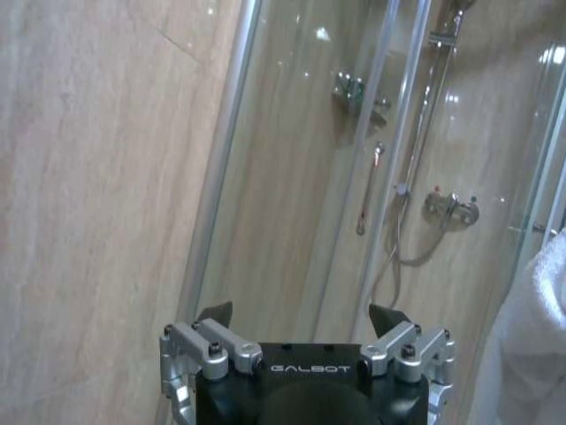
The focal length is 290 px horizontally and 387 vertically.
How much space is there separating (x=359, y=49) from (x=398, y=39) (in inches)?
3.12

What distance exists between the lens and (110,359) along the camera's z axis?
0.644 meters

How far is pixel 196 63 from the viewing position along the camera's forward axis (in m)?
0.676

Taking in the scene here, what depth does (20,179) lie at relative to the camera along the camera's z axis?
1.493 ft

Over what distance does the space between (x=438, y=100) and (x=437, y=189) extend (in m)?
0.297

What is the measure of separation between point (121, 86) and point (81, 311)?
341 millimetres

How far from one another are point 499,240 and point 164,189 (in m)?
1.185

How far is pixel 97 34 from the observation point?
1.640ft

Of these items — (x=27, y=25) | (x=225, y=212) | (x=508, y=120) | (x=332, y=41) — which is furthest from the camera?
(x=508, y=120)

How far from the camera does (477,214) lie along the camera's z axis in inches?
44.44

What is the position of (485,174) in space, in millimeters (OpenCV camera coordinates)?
(795, -120, 1142)

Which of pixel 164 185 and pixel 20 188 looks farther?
pixel 164 185

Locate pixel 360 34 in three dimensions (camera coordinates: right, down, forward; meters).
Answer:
(0.162, -0.295, 0.625)

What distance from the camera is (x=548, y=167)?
0.889 meters

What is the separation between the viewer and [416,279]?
1206 millimetres

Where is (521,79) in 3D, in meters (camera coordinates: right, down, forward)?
(0.913, -0.394, 1.112)

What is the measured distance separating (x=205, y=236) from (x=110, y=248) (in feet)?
0.735

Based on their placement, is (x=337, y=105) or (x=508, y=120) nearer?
(x=337, y=105)

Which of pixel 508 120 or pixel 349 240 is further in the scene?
pixel 508 120

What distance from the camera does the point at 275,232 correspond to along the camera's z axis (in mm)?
683

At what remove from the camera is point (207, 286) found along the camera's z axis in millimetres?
766

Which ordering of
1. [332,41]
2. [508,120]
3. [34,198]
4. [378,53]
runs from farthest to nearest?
[508,120], [332,41], [378,53], [34,198]

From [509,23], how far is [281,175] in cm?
112.4
